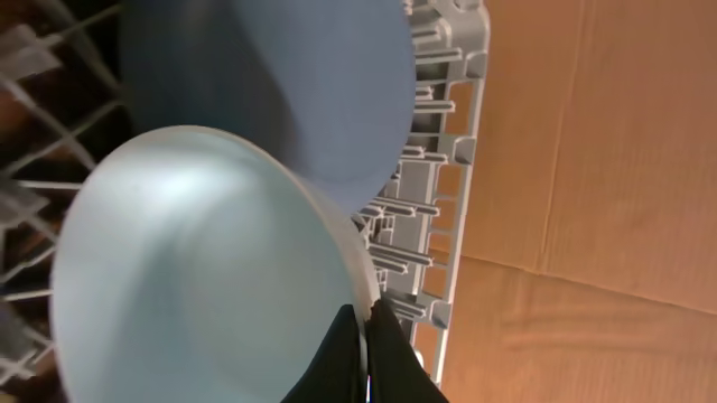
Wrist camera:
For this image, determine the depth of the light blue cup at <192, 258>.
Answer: It's about 142 millimetres away.
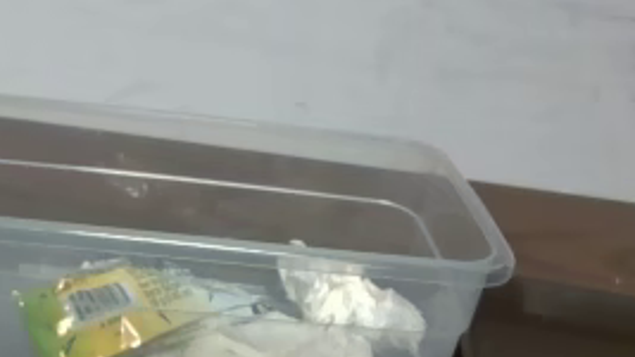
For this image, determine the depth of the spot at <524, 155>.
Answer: It's about 636 millimetres away.
